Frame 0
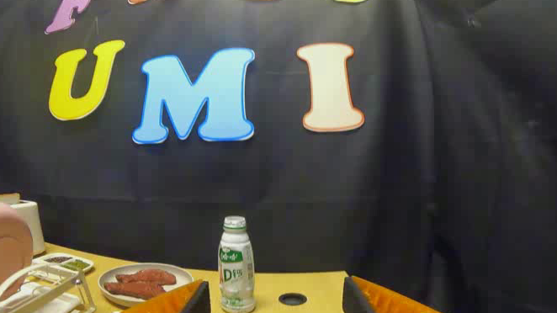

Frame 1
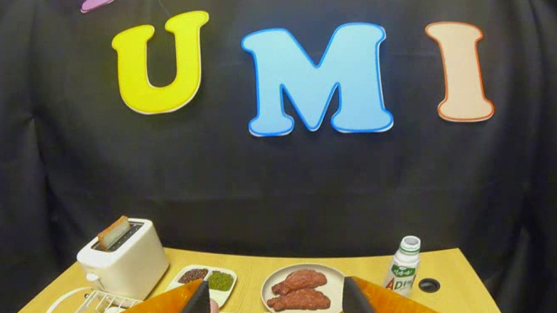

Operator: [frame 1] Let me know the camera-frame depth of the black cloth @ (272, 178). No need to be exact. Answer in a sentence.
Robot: The black cloth @ (272, 178) has a depth from the camera of 707 mm.
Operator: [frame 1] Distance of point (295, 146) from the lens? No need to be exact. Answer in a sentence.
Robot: Point (295, 146) sits 679 mm from the camera.
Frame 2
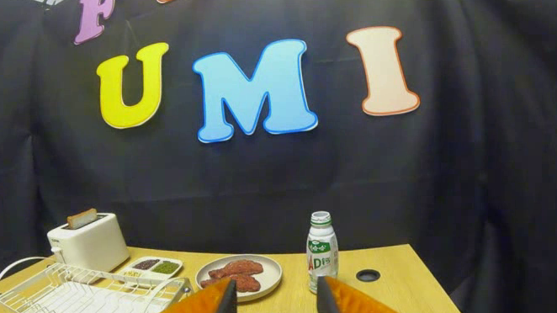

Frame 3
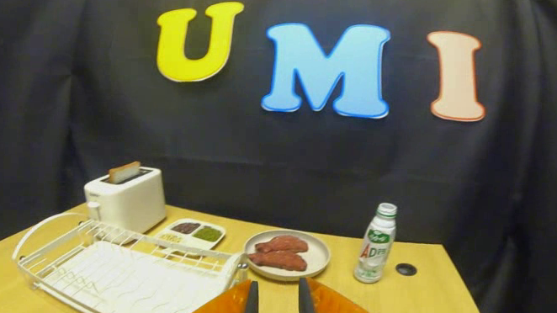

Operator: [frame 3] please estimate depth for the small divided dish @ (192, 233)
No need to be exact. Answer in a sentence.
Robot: The distance between the lens and the small divided dish @ (192, 233) is 660 mm.
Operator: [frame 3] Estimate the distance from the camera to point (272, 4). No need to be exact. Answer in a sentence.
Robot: Point (272, 4) sits 729 mm from the camera.
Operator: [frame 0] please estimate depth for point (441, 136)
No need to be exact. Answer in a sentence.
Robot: From the lens, point (441, 136) is about 648 mm away.
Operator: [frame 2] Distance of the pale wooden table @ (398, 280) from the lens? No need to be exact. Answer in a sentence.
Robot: The z-distance from the camera to the pale wooden table @ (398, 280) is 479 mm.
